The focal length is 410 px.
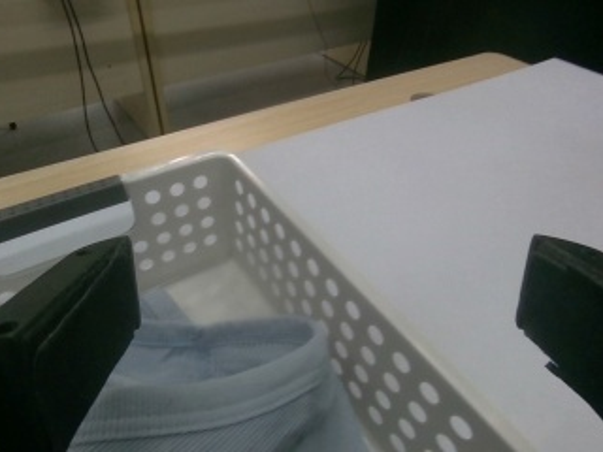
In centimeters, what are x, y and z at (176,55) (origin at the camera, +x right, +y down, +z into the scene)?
(-43.3, -58.8, 138.7)

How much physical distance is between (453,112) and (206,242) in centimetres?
35.2

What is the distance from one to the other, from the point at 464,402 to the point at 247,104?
1785 mm

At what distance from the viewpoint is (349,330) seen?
0.619 ft

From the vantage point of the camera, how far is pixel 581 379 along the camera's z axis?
0.254 ft

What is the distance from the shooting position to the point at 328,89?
195.0 cm

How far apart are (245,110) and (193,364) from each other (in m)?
1.651

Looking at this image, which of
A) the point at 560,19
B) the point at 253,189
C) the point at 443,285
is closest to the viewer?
the point at 253,189

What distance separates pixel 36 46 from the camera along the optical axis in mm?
1113

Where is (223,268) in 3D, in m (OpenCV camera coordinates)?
(-0.055, 0.030, 0.284)

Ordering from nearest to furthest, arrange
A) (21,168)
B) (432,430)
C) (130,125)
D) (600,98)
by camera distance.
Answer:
(432,430) → (600,98) → (21,168) → (130,125)

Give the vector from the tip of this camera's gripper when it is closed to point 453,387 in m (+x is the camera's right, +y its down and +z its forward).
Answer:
(0.048, 0.049, 0.030)

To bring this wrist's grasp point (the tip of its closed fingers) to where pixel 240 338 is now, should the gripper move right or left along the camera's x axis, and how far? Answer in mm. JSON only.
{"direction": "left", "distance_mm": 37}

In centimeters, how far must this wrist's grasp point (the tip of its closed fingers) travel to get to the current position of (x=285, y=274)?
11.6

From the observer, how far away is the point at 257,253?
252mm

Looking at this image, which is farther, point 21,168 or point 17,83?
point 21,168

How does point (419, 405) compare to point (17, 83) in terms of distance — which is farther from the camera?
point (17, 83)

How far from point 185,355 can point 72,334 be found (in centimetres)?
16.0

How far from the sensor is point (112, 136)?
4.860ft

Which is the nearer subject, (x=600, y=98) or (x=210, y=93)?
(x=600, y=98)

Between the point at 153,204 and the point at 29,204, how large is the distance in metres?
0.062

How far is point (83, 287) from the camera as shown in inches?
2.81

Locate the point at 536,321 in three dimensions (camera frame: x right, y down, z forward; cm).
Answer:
(4.9, 2.0, 8.7)

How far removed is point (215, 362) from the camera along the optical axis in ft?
0.702

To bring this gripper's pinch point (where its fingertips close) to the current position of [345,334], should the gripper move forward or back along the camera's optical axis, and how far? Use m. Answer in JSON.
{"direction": "forward", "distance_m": 0.079}

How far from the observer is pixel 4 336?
0.054m

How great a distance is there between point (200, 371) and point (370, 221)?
0.602 feet
